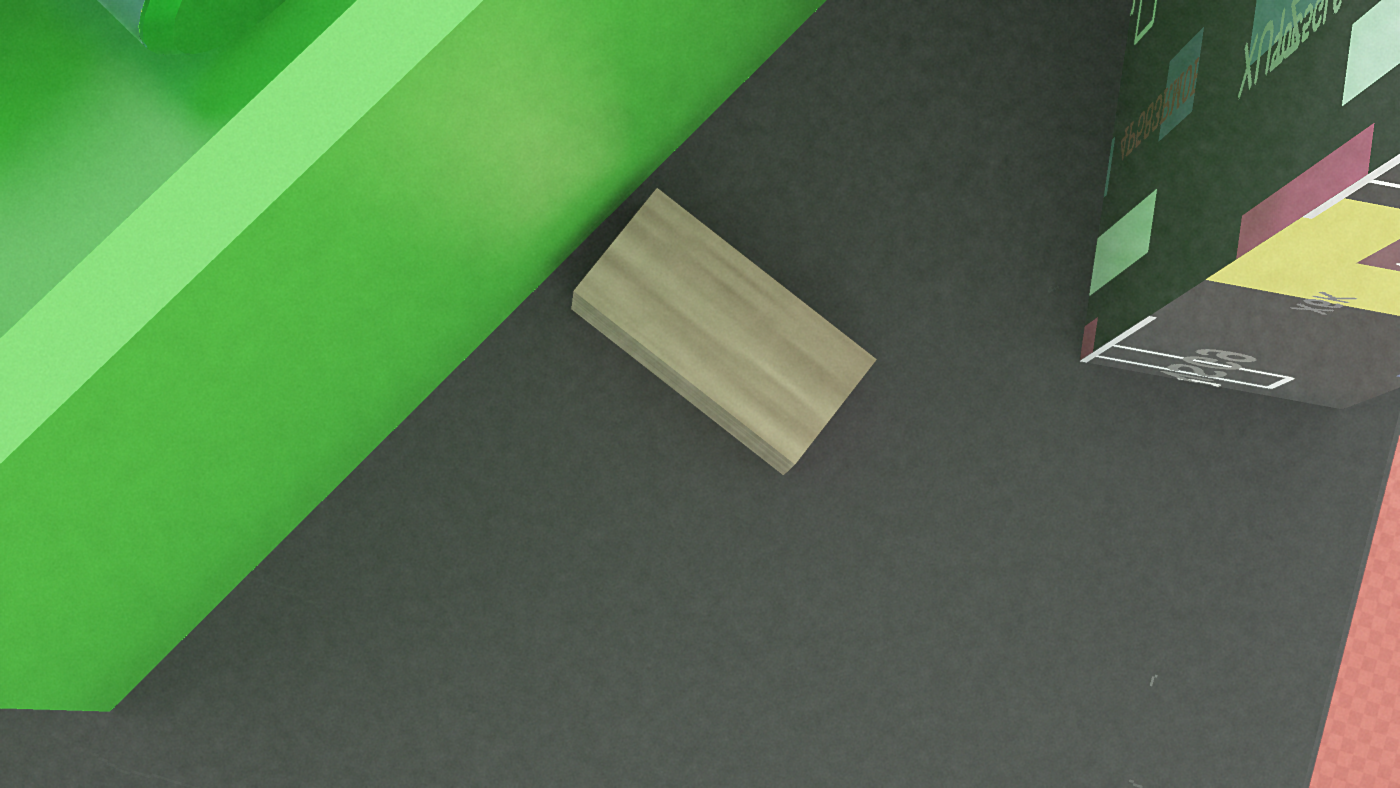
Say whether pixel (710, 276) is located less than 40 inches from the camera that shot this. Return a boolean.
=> True
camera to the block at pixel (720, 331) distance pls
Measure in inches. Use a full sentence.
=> The estimated depth of the block at pixel (720, 331) from the camera is 18.4 inches.
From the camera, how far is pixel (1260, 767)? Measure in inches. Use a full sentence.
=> The picture puts pixel (1260, 767) at a depth of 19.0 inches.
